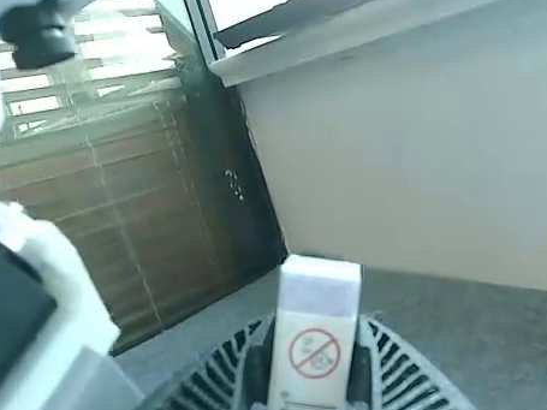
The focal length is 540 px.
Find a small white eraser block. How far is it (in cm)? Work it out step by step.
Location: (311, 384)
Edges: (269, 384), (346, 391)
Apparent size = √((346 - 269)² + (391 - 384)²) = 77 px
Real size ≈ 1.6 cm
Distance = focal length · real size / apparent size = 540 · 1.6 / 77 = 11.2 cm
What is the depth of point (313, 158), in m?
0.624
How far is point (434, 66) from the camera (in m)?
0.458
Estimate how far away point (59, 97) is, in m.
0.593
